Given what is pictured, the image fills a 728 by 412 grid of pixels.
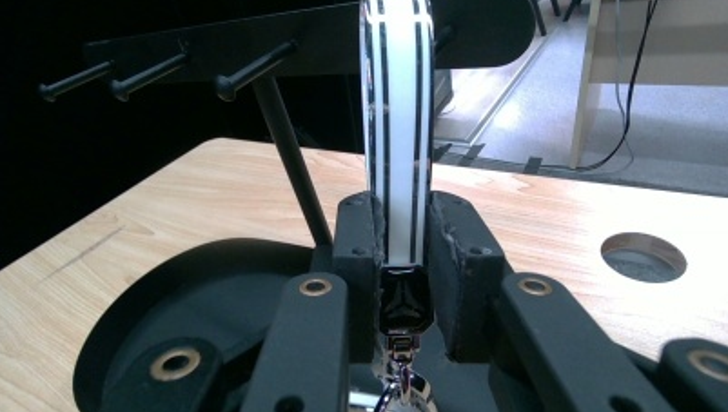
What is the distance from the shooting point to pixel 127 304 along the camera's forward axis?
30.3 cm

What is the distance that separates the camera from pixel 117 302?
0.980ft

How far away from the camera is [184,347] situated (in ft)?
0.200

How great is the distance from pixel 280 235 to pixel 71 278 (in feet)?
0.690

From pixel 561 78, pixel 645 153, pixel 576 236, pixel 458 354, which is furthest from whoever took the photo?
pixel 561 78

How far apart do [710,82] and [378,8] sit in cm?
136.0

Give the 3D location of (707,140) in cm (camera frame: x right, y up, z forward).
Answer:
(129.1, 24.6, 145.4)

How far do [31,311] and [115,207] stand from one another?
15.6 centimetres

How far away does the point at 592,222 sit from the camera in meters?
0.300

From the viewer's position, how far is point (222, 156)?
538mm

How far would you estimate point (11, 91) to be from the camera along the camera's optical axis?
746mm

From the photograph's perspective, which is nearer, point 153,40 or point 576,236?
point 153,40

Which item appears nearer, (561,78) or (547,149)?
(547,149)

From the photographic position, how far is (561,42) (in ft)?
8.661

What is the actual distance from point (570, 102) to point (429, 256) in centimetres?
215.6

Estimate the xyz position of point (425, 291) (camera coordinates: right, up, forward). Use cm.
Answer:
(1.5, -2.1, 9.6)

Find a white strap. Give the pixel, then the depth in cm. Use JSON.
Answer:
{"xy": [398, 124], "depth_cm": 8.8}

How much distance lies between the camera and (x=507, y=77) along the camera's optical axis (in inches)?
91.94
